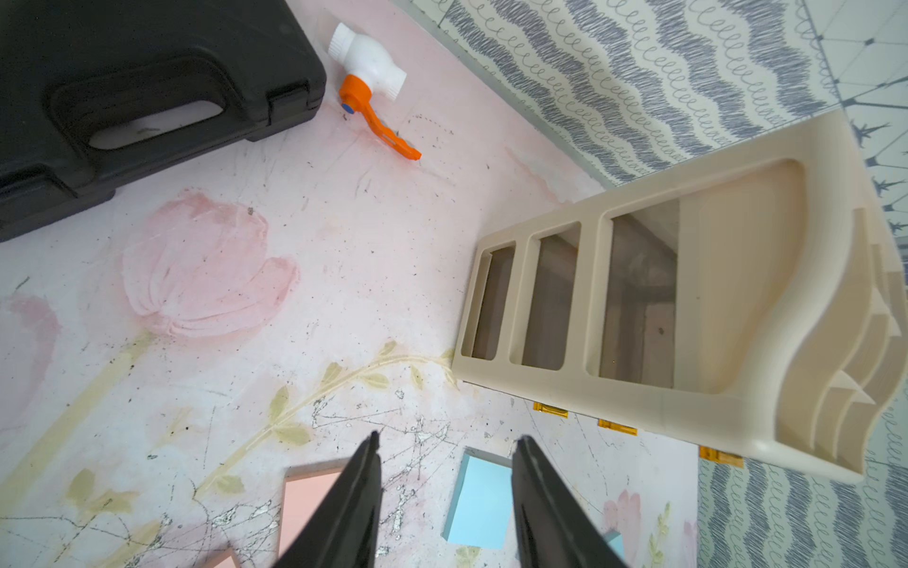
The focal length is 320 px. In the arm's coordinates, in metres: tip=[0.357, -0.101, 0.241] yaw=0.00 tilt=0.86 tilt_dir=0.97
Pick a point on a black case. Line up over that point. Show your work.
Black case: pixel (148, 49)
Where the gripper would land: (309, 384)
Offset right in the picture ≈ -0.119 m
Offset up in the picture ≈ 0.195 m
Picture right, in the arm's axes = (cos(yaw), sin(yaw)) = (cos(0.00), sin(0.00)) = (1.000, 0.000)
Picture up, in the arm's axes = (-sin(yaw), cos(yaw)) = (0.000, 1.000)
Move = offset right · picture right + offset up · picture up = -0.119 · (1.000, 0.000) + 0.195 · (0.000, 1.000) = (-0.119, 0.195) m
Goal = tip + move = (0.357, -0.101) + (-0.119, 0.195) = (0.238, 0.094) m
Length of the move = √((-0.119)² + 0.195²) = 0.228 m
Lined up already (within 0.02 m)? 0.228 ≥ 0.02, so no
